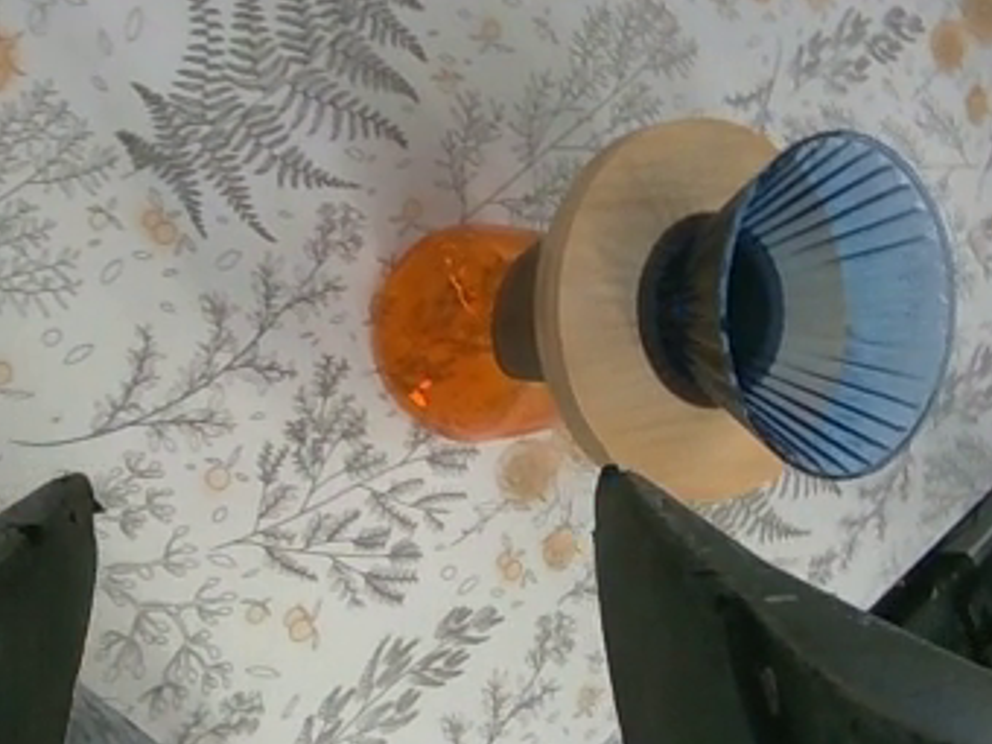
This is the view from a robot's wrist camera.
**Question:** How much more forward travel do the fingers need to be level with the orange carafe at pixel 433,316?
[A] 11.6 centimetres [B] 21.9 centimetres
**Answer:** [B]

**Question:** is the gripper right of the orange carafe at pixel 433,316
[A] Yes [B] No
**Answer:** [B]

